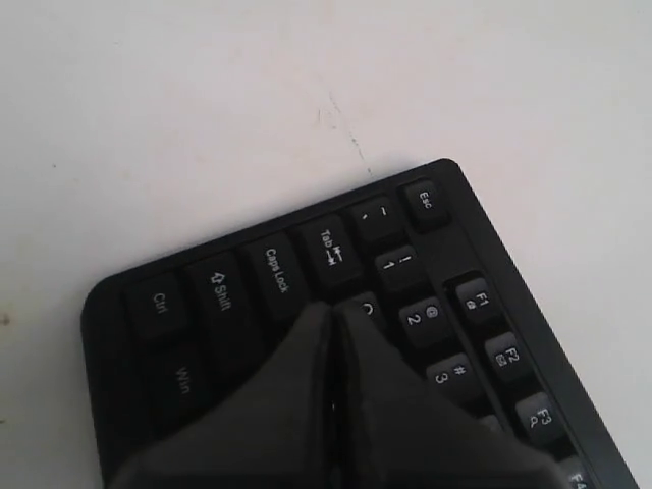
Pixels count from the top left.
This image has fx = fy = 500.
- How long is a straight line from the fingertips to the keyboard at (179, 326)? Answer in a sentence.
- The distance from the fingertips to the keyboard is 5.8 centimetres.
